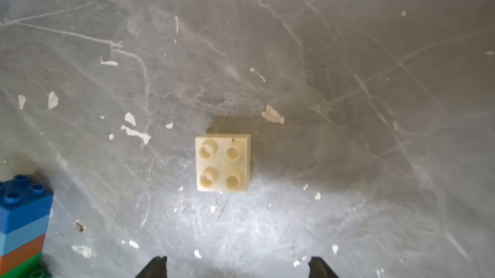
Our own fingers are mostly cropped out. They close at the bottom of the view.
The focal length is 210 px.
(1) State the distance between the gripper fingertips and the white square brick.
Solution: About 5.4 cm
